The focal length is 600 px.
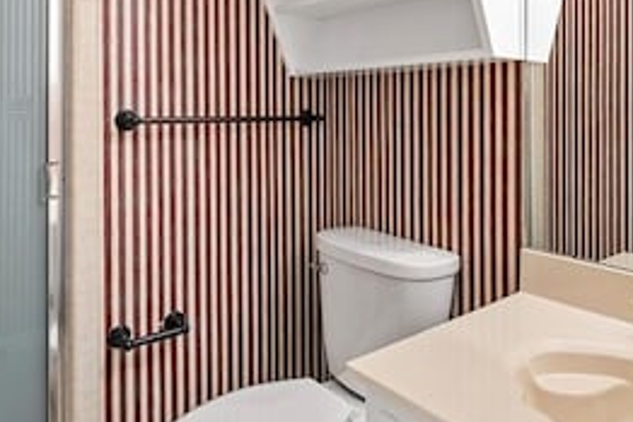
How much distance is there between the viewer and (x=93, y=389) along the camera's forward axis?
5.57 ft

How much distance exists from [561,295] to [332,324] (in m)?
0.72

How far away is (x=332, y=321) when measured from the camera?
6.05ft

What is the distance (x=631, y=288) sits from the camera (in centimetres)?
121

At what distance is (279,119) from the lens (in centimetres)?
198

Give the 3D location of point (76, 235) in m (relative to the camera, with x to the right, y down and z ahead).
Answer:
(-0.61, 0.04, 1.60)

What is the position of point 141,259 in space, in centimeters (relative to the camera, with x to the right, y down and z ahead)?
(-49, 12, 177)

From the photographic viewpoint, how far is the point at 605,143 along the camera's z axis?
125cm

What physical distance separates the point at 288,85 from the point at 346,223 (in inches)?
19.9

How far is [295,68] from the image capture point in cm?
189

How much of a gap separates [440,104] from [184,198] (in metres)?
0.81

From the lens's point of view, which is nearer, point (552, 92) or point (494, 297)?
point (552, 92)

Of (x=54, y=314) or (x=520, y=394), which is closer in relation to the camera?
(x=520, y=394)

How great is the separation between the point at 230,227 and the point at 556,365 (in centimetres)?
111

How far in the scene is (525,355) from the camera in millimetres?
1110

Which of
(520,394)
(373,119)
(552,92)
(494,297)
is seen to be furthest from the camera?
(373,119)

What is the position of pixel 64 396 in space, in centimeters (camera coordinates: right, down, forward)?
(-64, 46, 169)

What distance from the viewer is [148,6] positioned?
5.45 ft

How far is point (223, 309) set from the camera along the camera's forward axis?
197 centimetres

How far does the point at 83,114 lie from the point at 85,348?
1.99 ft

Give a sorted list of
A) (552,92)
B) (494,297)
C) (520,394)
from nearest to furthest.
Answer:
(520,394), (552,92), (494,297)

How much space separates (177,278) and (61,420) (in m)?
0.45
